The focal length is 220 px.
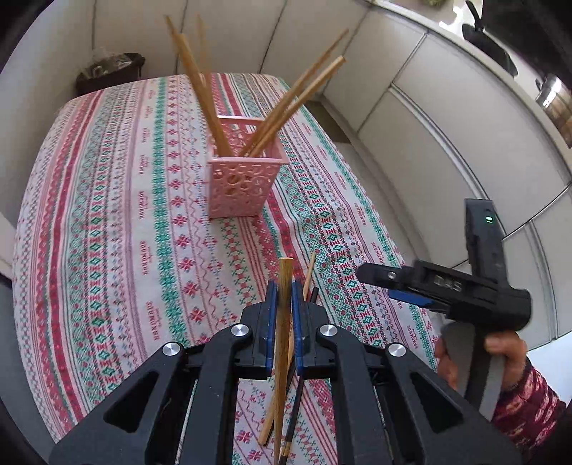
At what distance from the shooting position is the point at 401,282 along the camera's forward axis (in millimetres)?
146

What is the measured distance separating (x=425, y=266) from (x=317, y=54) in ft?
3.85

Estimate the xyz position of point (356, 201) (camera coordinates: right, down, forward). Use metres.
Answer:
(0.119, -0.055, 0.355)

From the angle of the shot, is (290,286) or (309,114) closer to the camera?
(290,286)

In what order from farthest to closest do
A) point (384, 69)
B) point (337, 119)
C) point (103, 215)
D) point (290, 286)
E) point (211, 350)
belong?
point (337, 119)
point (384, 69)
point (103, 215)
point (290, 286)
point (211, 350)

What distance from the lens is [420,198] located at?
0.73 metres

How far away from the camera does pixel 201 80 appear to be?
16.8 centimetres

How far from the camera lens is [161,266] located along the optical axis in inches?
8.40

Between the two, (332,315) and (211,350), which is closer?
(211,350)

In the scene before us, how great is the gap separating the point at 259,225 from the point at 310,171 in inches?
5.73

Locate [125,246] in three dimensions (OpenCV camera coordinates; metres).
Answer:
(-0.186, 0.014, 0.206)

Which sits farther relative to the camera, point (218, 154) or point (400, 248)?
point (400, 248)

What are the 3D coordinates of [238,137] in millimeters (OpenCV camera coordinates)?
(-55, -112, 234)

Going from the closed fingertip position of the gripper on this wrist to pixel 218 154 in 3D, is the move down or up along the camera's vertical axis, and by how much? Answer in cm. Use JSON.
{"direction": "up", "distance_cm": 12.0}

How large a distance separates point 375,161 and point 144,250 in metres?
0.96

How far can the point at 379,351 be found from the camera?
6.5 cm

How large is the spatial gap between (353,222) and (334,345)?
0.28 metres

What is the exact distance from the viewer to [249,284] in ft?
0.78

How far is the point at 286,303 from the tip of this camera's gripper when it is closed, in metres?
0.02

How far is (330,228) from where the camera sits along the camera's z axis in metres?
0.31

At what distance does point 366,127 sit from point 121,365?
111.9 centimetres

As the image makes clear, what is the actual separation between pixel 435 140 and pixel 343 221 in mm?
625

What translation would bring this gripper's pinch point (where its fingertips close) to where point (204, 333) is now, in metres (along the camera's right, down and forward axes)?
(-0.082, 0.066, 0.066)

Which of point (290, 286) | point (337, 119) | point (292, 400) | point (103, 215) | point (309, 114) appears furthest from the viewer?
point (337, 119)

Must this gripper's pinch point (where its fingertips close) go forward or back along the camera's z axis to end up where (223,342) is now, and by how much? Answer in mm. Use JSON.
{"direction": "back", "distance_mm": 65}

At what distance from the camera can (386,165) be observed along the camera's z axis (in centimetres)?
85.5

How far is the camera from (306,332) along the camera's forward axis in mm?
75
